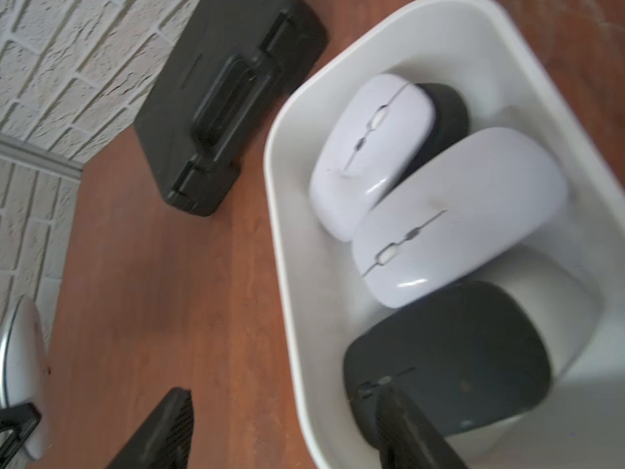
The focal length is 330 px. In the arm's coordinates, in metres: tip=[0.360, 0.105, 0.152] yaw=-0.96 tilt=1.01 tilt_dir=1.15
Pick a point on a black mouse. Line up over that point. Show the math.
Black mouse: pixel (451, 359)
Going straight down, the gripper lands at: (287, 407)
Offset right in the picture ≈ 0.025 m
Offset up in the picture ≈ 0.011 m
Picture right, in the arm's axes = (cos(yaw), sin(yaw)) = (cos(-0.96), sin(-0.96)) = (0.574, -0.819)
Picture up, in the arm's axes = (-sin(yaw), cos(yaw)) = (0.819, 0.574)
Move = offset right × picture right + offset up × picture up = 0.025 × (0.574, -0.819) + 0.011 × (0.819, 0.574) = (0.023, -0.014) m
Goal = tip + move = (0.360, 0.105) + (0.023, -0.014) = (0.383, 0.091) m
Length of the move = √(0.023² + (-0.014)²) = 0.027 m
Lined up already (within 0.02 m)? 0.027 ≥ 0.02, so no
